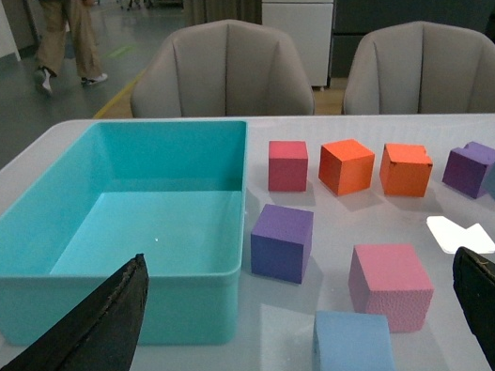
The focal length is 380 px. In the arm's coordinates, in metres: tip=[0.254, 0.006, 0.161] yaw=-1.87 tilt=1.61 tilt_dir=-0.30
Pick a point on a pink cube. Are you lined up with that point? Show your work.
Pink cube: pixel (391, 285)
Spot straight below the gripper: below the image
Error right in the image ≈ 0.121 m
Error up in the image ≈ 0.171 m
Image right, in the arm's axes = (cos(yaw), sin(yaw)) = (cos(-1.87), sin(-1.87)) = (-0.295, -0.956)
Image up, in the arm's axes = (-sin(yaw), cos(yaw)) = (0.956, -0.295)
Move = error right × image right + error up × image up = 0.121 × (-0.295, -0.956) + 0.171 × (0.956, -0.295) = (0.128, -0.166) m
New position = tip + move = (0.254, 0.006) + (0.128, -0.166) = (0.382, -0.160) m
Distance to move = √(0.128² + (-0.166)²) = 0.210 m
Lined up (within 0.02 m)? 0.210 ≥ 0.02, so no
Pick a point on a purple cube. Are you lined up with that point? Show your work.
Purple cube: pixel (282, 232)
Spot straight below the gripper: below the image
Error right in the image ≈ 0.026 m
Error up in the image ≈ 0.247 m
Image right, in the arm's axes = (cos(yaw), sin(yaw)) = (cos(-1.87), sin(-1.87)) = (-0.295, -0.956)
Image up, in the arm's axes = (-sin(yaw), cos(yaw)) = (0.956, -0.295)
Move = error right × image right + error up × image up = 0.026 × (-0.295, -0.956) + 0.247 × (0.956, -0.295) = (0.228, -0.098) m
New position = tip + move = (0.254, 0.006) + (0.228, -0.098) = (0.482, -0.092) m
Distance to move = √(0.228² + (-0.098)²) = 0.248 m
Lined up (within 0.02 m)? 0.248 ≥ 0.02, so no
